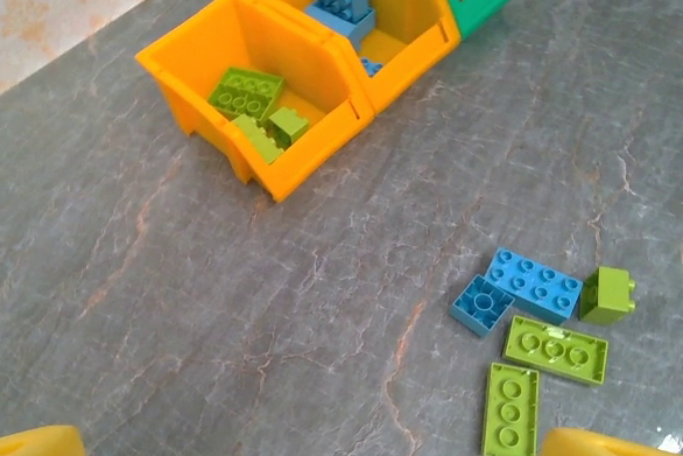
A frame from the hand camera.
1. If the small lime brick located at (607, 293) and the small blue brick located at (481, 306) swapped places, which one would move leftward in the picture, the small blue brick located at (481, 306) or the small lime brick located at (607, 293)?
the small lime brick
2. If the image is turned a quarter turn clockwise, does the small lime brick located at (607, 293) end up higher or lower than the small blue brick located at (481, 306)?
lower
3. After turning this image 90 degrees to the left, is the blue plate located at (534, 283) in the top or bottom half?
top
